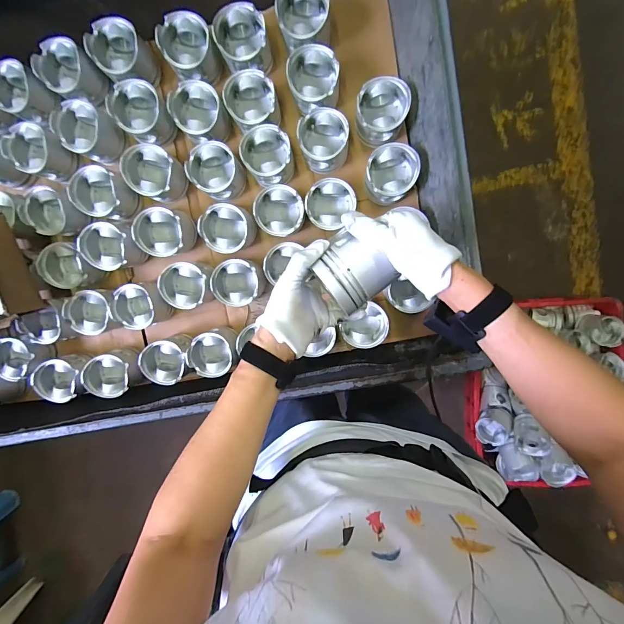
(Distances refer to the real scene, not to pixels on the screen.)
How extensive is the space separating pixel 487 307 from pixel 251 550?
0.318m

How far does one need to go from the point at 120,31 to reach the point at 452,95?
0.594 metres

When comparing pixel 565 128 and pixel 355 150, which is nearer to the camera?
pixel 355 150

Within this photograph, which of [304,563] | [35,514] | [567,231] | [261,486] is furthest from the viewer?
[35,514]

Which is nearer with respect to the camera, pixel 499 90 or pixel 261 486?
pixel 261 486

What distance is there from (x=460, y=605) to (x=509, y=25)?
151.8cm

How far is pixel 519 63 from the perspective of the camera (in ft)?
3.572

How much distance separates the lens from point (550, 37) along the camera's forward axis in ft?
3.546

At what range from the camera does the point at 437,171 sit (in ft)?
1.896

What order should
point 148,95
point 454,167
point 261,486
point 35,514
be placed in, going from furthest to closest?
point 35,514 → point 148,95 → point 454,167 → point 261,486

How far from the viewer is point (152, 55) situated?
64.3 centimetres

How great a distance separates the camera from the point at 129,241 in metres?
0.645

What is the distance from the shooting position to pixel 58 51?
61.5cm

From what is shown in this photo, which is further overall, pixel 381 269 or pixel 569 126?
pixel 569 126

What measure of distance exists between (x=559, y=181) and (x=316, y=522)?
4.392 feet

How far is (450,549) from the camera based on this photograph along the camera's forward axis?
20.3cm

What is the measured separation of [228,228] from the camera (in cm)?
68.8

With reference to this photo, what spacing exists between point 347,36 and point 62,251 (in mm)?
719

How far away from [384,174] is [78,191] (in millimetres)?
590

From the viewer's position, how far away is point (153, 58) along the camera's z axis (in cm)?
64.4

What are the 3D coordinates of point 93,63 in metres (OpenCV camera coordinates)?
(-0.399, -0.452, 0.611)

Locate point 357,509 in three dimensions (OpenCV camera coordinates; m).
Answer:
(0.036, 0.156, 0.265)

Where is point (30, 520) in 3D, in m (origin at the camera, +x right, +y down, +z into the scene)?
(-1.152, 0.854, 1.374)
